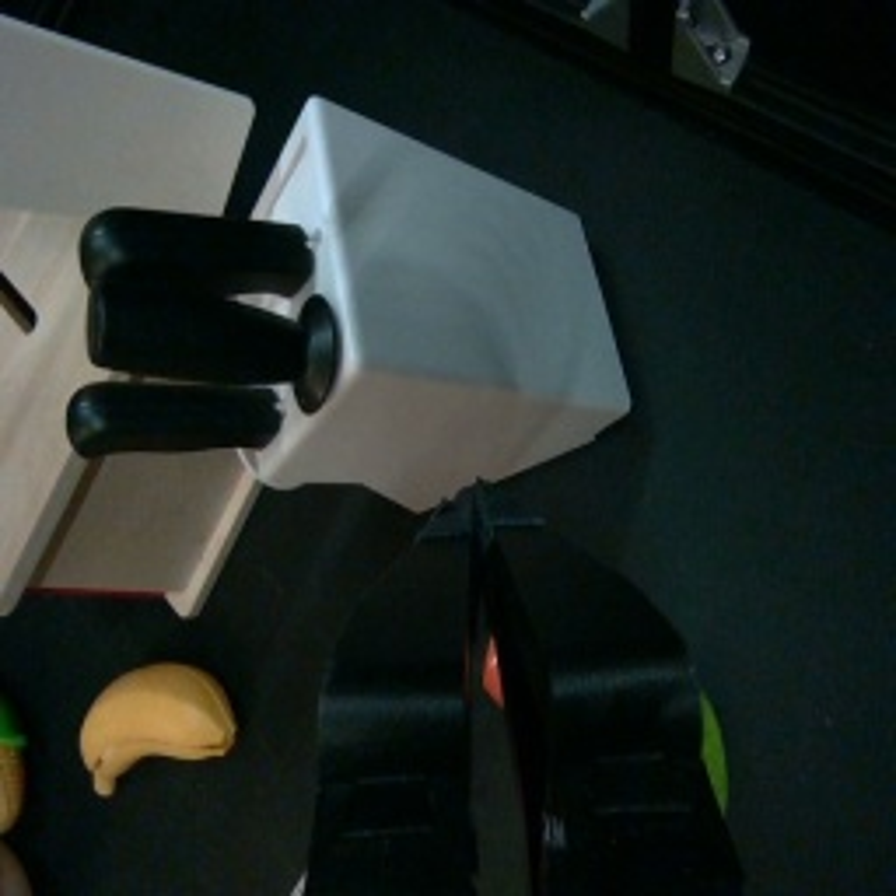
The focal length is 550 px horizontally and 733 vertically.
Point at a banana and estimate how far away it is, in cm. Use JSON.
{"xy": [173, 712], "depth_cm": 27.1}
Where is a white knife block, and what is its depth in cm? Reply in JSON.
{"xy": [477, 337], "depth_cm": 18.4}
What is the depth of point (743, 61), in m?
0.25
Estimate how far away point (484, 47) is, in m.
0.31
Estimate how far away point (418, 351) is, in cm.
16.4
